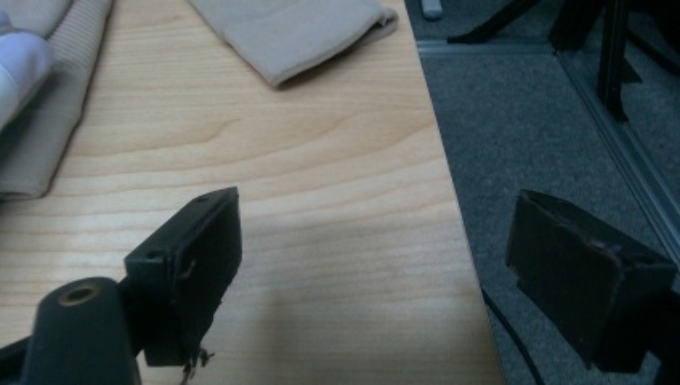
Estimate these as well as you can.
depth at the point at (427,247)	0.12 meters.
the point at (497,198) z distance from camera	0.85 meters.
sensor-to-point at (58,151) distance	0.15 meters.
the point at (610,308) z-depth	0.06 meters.
direct distance the point at (427,247)–the point at (497,198)	0.82 meters.
distant one of the point at (451,21), the point at (247,50)	The point at (451,21).
